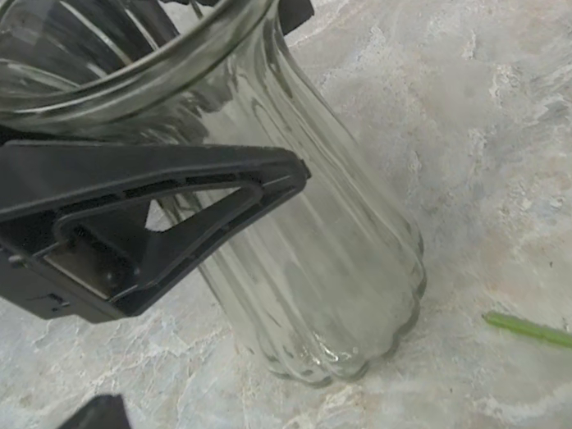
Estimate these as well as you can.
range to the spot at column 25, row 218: 6.3 inches
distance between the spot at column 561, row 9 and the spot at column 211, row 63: 11.6 inches
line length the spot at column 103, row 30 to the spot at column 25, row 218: 2.9 inches
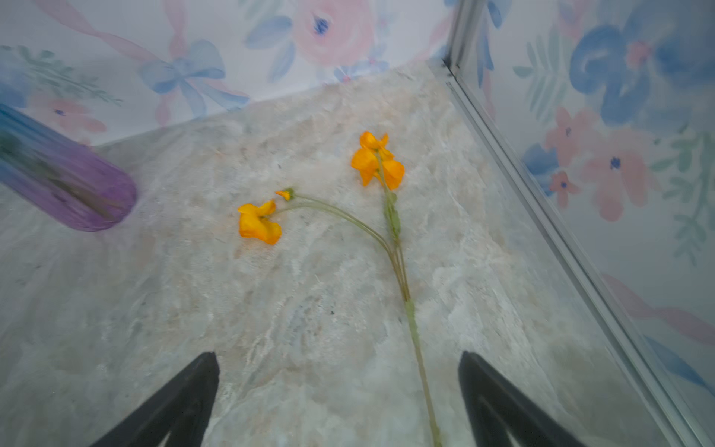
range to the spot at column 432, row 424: 9.5 inches
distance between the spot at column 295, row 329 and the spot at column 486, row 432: 9.5 inches
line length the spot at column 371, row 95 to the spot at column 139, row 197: 16.9 inches
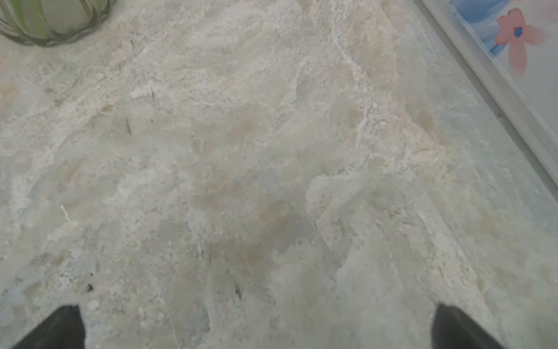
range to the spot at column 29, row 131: 9.2 inches
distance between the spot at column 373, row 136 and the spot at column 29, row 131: 8.9 inches
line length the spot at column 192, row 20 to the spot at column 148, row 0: 1.7 inches
